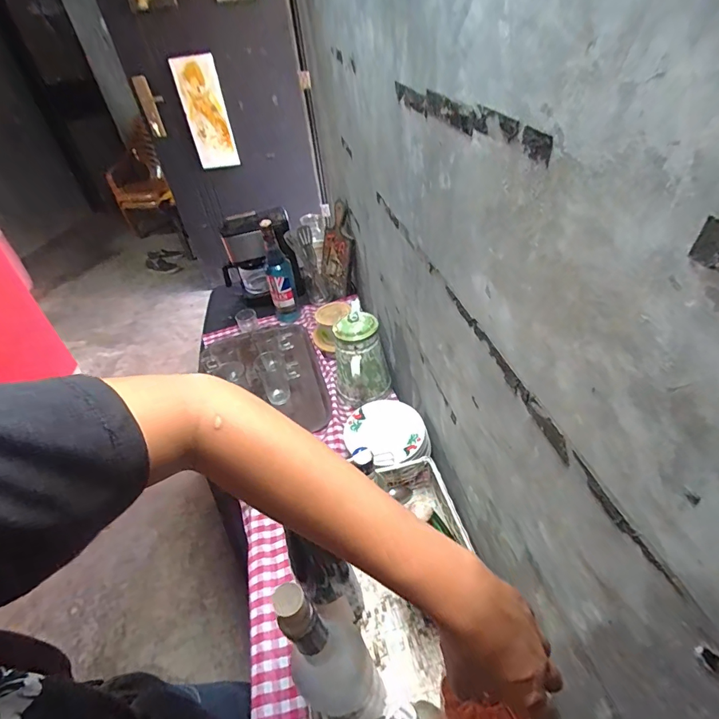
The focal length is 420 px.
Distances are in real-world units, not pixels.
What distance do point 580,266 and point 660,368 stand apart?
0.085 metres

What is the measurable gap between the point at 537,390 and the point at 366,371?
55.7 cm

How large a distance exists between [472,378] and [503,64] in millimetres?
329

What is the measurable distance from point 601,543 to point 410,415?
0.488 metres

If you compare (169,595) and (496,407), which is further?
(169,595)

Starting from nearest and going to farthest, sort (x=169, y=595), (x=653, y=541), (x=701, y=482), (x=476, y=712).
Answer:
(x=701, y=482)
(x=653, y=541)
(x=476, y=712)
(x=169, y=595)

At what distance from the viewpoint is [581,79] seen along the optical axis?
24.8 cm

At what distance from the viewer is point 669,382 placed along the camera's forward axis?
232 mm

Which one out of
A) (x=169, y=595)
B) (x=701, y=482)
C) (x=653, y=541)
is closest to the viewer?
(x=701, y=482)

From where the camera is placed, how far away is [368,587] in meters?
0.656

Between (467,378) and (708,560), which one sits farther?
(467,378)

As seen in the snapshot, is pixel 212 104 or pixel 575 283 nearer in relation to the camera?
pixel 575 283

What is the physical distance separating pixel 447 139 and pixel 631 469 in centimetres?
37.0

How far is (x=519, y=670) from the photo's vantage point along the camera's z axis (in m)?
0.290

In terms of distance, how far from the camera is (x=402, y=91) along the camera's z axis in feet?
1.826

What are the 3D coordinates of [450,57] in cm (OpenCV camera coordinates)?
(8.7, -28.9, 40.4)

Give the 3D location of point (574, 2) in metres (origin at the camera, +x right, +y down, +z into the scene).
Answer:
(0.123, -0.204, 0.241)

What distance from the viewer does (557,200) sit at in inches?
11.62

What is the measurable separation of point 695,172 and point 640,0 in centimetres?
8.7

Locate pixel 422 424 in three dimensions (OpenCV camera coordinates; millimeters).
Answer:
(118, 122, 795)

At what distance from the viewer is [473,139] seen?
0.397 metres

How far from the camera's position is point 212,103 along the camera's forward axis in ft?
7.801

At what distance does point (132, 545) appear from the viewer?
5.159 ft
